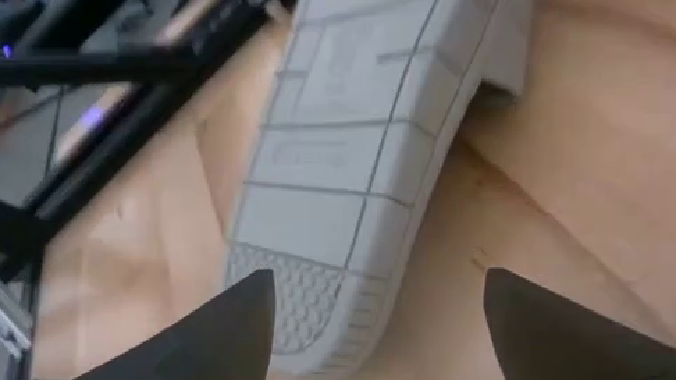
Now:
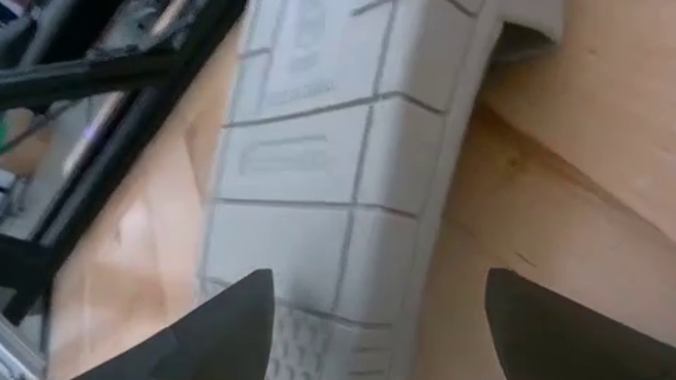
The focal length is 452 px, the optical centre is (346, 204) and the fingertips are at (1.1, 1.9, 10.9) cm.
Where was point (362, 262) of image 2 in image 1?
[370, 234]
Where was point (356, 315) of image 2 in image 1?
[363, 270]
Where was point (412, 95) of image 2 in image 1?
[417, 122]
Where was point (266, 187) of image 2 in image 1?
[296, 176]
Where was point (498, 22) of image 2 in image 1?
[477, 81]
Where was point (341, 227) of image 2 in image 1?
[357, 208]
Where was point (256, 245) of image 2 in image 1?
[284, 218]
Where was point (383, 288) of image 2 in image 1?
[383, 253]
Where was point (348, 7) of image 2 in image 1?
[374, 53]
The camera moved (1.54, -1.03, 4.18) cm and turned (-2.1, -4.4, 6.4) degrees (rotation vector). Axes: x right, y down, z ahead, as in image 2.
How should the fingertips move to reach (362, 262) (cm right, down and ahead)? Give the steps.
Same point in image 1: (370, 234)
Lens distortion: small
Without the rotation = (370, 234) rotated by (2.1, 4.4, -6.4) degrees = (407, 213)
Shift in y = 213 - 262 = -49 px
Pixels from centre = 213 - 204 = 9 px
Depth = (focal length * move down - pixels from centre * move ahead) / shift = (452 * (-1.03) - 9 * 4.18) / (-49) = (-465.56 - 37.62) / (-49) = -503.18 / (-49) = 10.3 cm
Right of the camera = (x - centre x) * depth / focal length = (362 - 346) * 10.3 / 452 = 0.4 cm
Down from the camera = (y - centre y) * depth / focal length = (262 - 204) * 10.3 / 452 = 1.3 cm
From the fingertips = (right, down, depth) - fingertips = (0.4, 1.3, 10.3) - (1.1, 1.9, 10.9) = (-0.7, -0.6, -0.6) cm
If I closed now, would that point be between the fingertips? yes
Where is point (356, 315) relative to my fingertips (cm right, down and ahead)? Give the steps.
Same point in image 1: (363, 270)
Lens distortion: small
Without the rotation = (363, 270) rotated by (2.1, 4.4, -6.4) degrees = (404, 249)
Shift in y = 249 - 315 = -66 px
Pixels from centre = 249 - 204 = 45 px
Depth = (focal length * move down - pixels from centre * move ahead) / shift = (452 * (-1.03) - 45 * 4.18) / (-66) = (-465.56 - 188.1) / (-66) = -653.66 / (-66) = 9.9 cm
Right of the camera = (x - centre x) * depth / focal length = (356 - 346) * 9.9 / 452 = 0.2 cm
Down from the camera = (y - centre y) * depth / focal length = (315 - 204) * 9.9 / 452 = 2.4 cm
From the fingertips = (right, down, depth) - fingertips = (0.2, 2.4, 9.9) - (1.1, 1.9, 10.9) = (-0.9, 0.5, -1.0) cm
If I closed now, would that point be between the fingertips? yes
